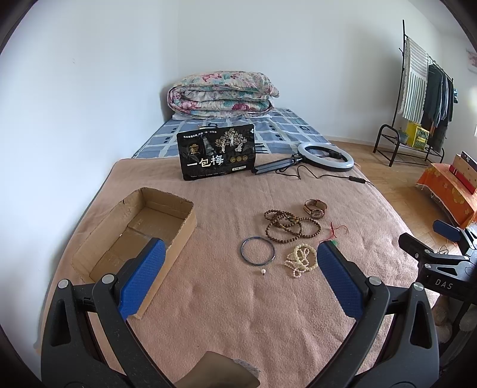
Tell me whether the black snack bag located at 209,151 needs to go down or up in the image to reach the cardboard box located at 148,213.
down
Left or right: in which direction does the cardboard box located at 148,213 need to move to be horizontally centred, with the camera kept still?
right
